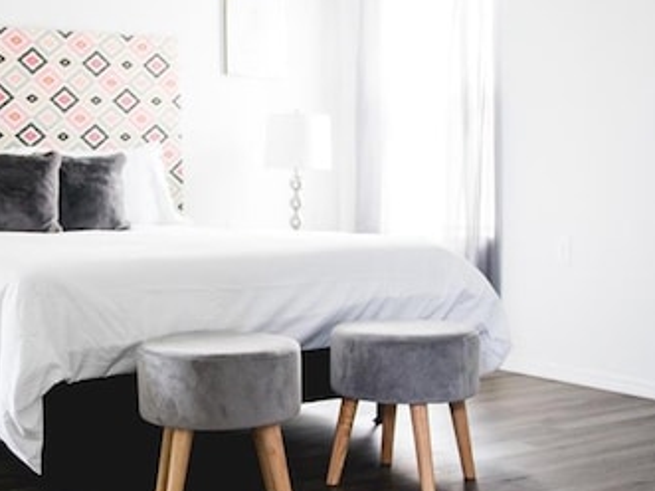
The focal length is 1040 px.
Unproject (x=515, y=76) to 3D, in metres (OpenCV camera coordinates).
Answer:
(0.86, -0.78, 4.91)

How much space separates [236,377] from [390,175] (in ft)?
10.6

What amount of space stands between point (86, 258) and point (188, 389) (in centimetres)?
62

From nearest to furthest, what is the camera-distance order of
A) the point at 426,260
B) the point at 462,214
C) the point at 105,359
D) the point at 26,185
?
the point at 105,359, the point at 426,260, the point at 26,185, the point at 462,214

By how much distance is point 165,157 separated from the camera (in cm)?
534

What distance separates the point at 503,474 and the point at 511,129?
85.9 inches

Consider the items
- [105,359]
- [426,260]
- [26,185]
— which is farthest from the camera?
[26,185]

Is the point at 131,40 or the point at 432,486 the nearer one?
the point at 432,486

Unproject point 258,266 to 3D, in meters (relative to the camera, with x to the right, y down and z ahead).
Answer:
(-0.21, 0.06, 3.14)

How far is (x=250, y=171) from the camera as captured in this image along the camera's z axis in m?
5.71

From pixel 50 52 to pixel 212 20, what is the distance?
0.96m

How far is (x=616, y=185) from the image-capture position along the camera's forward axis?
14.8 ft

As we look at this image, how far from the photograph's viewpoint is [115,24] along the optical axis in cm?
519

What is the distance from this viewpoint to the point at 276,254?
10.5 ft

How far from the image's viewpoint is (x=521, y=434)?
3.68 metres

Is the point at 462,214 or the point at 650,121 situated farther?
the point at 462,214

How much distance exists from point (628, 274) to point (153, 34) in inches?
102

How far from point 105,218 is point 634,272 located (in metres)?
2.20

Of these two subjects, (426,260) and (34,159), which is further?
(34,159)

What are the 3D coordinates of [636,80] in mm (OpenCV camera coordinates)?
(1246, -673, 4396)

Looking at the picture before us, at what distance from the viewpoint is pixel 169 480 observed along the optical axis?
8.62 ft

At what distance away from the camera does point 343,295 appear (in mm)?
3288

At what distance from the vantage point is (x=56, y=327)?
2.71 metres
